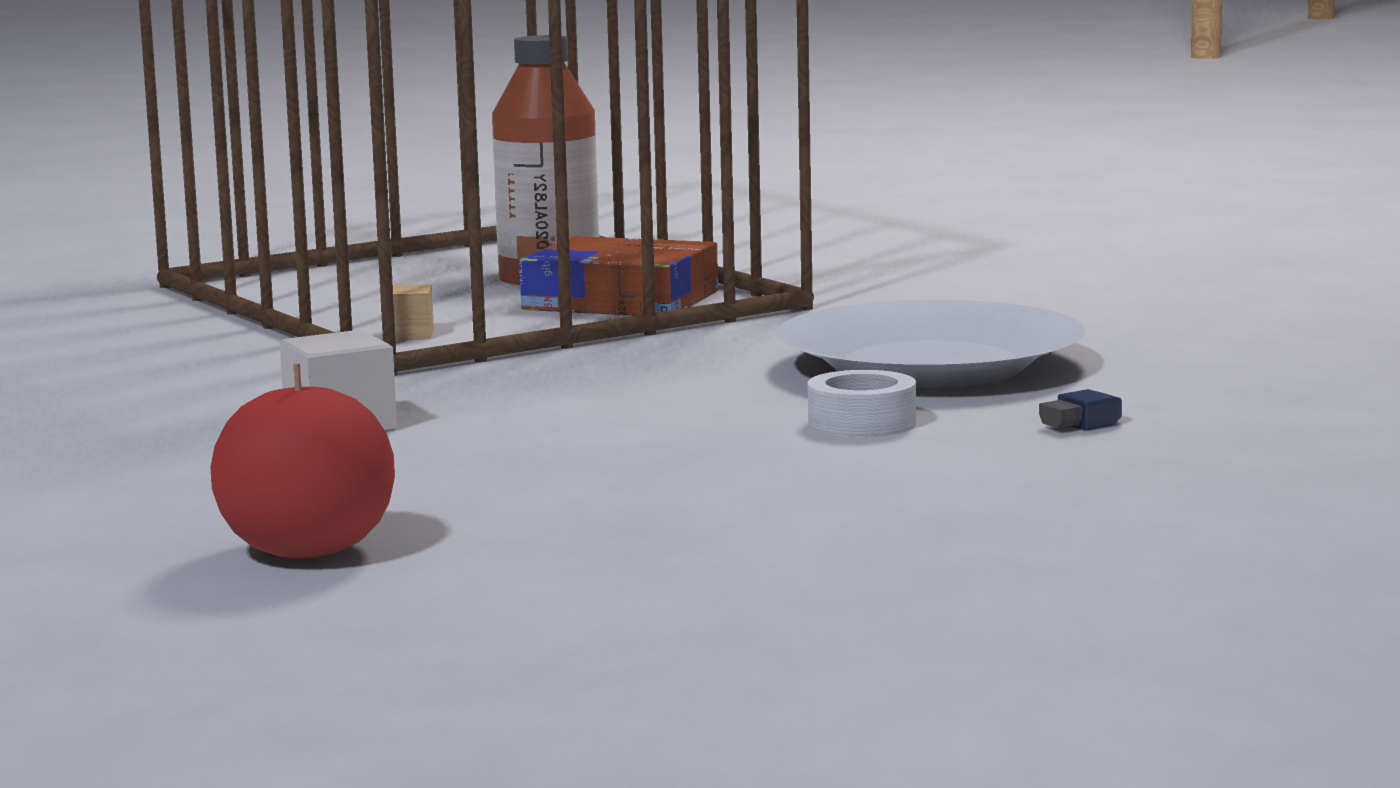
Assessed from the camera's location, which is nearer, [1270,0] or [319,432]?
[319,432]

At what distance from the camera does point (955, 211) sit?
172.0 cm

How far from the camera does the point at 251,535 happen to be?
98.7cm

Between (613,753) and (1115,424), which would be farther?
(1115,424)

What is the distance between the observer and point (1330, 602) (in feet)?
3.033

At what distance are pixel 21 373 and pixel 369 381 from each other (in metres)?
0.237

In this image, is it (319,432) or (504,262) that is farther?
(504,262)

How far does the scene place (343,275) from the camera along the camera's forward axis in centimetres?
132.8

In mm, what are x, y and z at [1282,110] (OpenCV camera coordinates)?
(465, -226, 2147)

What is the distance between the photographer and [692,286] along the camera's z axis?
4.739 feet

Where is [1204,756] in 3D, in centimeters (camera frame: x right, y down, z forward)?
(14.8, 10.6, 78.7)

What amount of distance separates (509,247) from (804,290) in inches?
7.39

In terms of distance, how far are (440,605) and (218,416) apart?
12.48 inches

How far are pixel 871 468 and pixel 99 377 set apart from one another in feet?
1.372

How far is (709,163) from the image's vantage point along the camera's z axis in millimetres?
1492

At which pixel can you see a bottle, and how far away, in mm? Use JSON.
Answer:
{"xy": [534, 158], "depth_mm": 1495}

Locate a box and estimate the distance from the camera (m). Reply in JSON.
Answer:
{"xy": [620, 275], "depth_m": 1.422}

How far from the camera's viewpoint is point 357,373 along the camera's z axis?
118.0cm

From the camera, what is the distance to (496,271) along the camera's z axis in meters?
1.558
